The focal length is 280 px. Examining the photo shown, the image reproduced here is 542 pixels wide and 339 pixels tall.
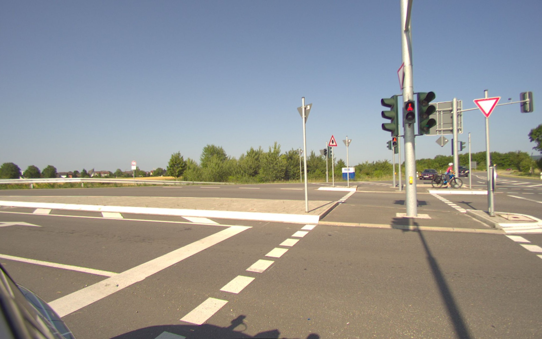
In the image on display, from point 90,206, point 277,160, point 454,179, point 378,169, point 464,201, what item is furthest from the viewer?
point 378,169

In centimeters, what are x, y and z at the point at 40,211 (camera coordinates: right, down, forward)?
(-842, 154, 1047)

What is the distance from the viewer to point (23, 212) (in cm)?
1021

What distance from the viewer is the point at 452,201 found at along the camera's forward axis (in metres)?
11.7

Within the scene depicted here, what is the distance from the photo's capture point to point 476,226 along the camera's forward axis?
6.59 meters

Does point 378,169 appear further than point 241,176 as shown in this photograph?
Yes

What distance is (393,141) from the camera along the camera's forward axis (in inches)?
679

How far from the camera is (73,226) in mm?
7669

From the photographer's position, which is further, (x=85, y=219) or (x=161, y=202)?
(x=161, y=202)

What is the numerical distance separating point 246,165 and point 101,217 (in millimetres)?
31738

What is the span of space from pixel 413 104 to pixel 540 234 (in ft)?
12.8

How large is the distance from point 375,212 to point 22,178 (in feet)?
84.6

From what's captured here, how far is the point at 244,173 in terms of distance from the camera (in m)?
40.4

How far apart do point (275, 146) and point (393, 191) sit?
22890mm

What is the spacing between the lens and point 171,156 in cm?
3897

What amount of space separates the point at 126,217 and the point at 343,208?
7109mm

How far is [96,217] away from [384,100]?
9.52 m

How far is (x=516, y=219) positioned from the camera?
649 cm

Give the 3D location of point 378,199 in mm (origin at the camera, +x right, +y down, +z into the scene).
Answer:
(5052, 1362, 12793)

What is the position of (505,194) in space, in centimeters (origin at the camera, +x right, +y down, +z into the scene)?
(1217, 129, 1438)

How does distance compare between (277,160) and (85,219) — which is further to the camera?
(277,160)

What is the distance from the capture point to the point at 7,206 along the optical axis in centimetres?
1222

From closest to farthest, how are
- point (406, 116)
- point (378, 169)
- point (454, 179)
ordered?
point (406, 116) → point (454, 179) → point (378, 169)
